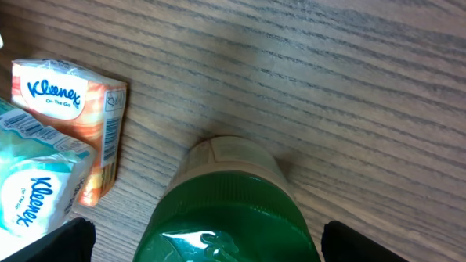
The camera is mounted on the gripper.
fingertip centering move for the Kleenex pack at (x=66, y=101) (centimetres; use signs: + is right and up) = [-7.8, +3.4]
the Kleenex pack at (x=66, y=101) depth (centimetres) = 13.4
